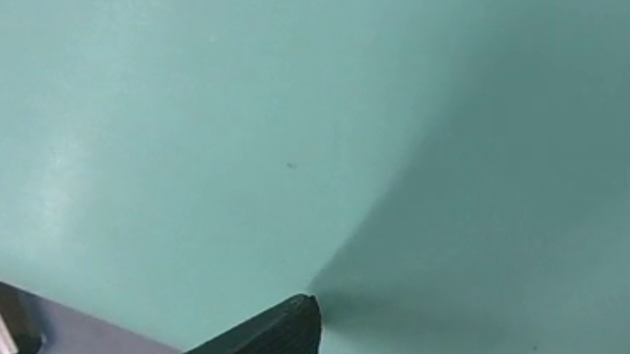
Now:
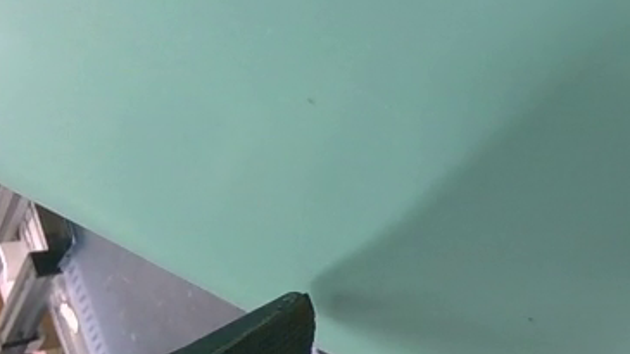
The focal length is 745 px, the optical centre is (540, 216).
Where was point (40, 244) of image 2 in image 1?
[8, 349]
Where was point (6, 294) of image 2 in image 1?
out of view
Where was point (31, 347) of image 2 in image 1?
out of view
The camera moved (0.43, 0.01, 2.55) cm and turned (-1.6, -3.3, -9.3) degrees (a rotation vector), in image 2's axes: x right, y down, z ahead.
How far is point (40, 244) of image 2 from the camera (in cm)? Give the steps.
Match in image 1: (8, 349)
Lens distortion: too large to triangulate
Depth ≈ 78.0 cm
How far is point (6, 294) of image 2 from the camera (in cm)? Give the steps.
Match in image 1: out of view, so can't triangulate
Depth ≈ 84.6 cm
